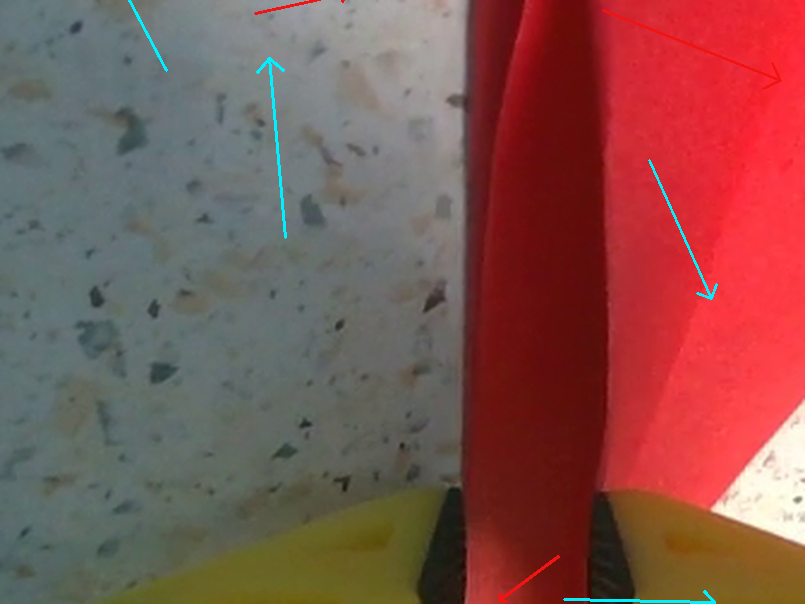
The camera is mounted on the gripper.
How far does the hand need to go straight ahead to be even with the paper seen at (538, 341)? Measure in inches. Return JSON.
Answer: {"answer_in": 0.5}
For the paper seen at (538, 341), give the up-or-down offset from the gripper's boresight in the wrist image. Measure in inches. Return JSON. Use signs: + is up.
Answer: {"up_in": 0.5}
